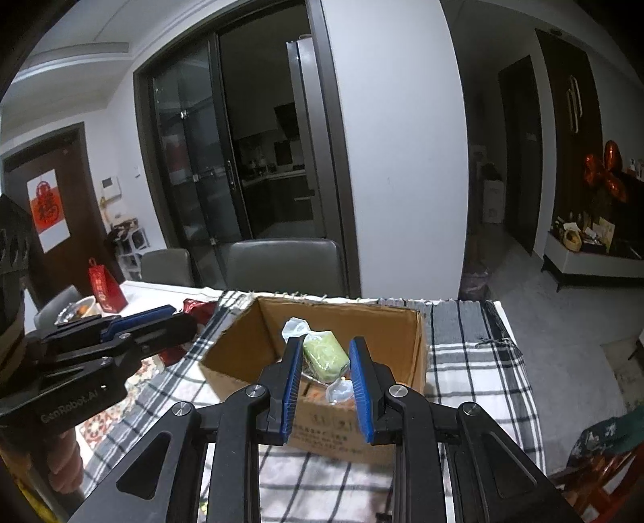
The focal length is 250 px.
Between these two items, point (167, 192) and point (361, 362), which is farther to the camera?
point (167, 192)

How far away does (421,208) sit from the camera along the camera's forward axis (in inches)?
44.74

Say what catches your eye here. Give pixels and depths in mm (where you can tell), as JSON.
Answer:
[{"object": "bowl", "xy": [79, 310]}, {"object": "red bag", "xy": [105, 290]}, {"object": "green wrapped snack", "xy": [325, 354], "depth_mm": 117}]

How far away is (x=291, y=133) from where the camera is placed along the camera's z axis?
10.158 feet

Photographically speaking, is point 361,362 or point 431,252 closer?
point 361,362

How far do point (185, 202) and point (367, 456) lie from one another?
6.484 ft

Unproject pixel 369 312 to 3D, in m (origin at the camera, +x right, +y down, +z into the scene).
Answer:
(0.053, 0.043, 0.300)

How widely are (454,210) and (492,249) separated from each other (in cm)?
153.8

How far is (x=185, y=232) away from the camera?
1792 millimetres

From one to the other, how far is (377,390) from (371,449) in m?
0.193

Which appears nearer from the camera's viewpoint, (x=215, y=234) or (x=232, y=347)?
(x=232, y=347)

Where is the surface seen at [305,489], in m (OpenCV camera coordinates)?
(-0.025, 0.265, 0.224)

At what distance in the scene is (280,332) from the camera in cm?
37.0

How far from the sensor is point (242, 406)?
6.9 cm

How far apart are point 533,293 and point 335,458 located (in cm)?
203.3

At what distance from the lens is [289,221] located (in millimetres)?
3505

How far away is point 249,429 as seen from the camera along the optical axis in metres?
0.060

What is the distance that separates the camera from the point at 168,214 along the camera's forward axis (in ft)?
5.608
